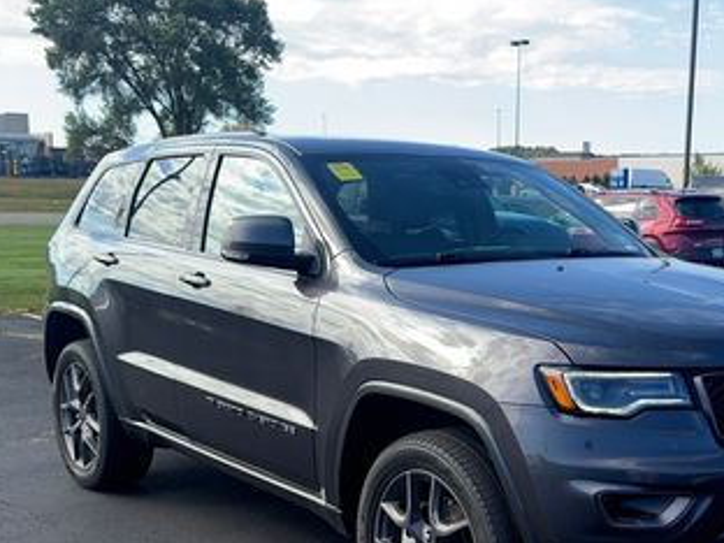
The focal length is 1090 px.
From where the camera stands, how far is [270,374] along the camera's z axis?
14.2ft

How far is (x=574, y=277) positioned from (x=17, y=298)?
11.9 metres

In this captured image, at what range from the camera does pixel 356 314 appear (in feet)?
12.7

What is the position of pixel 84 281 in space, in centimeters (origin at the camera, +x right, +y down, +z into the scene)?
(-142, 6, 589)

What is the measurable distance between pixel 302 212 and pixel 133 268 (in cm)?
136

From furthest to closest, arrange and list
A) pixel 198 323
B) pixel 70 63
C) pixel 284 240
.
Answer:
pixel 70 63, pixel 198 323, pixel 284 240

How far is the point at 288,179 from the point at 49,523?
2179 millimetres

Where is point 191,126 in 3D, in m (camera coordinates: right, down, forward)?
(-9.40, -8.07, 63.69)

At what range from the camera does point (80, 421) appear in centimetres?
605

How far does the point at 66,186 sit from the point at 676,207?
49.9 m

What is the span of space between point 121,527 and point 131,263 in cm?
126

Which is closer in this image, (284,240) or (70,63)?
(284,240)

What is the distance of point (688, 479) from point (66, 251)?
13.7 ft

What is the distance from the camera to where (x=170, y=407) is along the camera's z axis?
5039mm

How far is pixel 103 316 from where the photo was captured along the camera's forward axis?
565cm

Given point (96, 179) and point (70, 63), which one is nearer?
point (96, 179)

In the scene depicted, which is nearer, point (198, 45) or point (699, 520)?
point (699, 520)

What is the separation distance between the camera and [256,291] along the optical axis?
4418 millimetres

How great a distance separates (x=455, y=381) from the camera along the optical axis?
134 inches

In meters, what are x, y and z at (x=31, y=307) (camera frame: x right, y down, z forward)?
(-3.93, 0.46, 13.76)

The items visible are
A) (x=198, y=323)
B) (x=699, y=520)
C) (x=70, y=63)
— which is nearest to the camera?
(x=699, y=520)

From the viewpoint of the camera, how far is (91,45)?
203 ft

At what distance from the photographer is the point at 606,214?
16.7 feet
